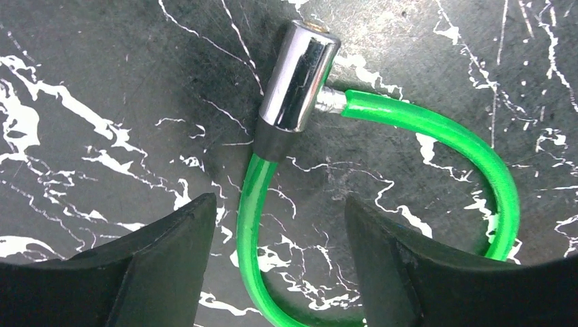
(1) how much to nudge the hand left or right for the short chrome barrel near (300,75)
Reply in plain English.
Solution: Should be 0.009 m right.
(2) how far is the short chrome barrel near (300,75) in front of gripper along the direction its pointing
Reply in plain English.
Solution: Close to 0.017 m.
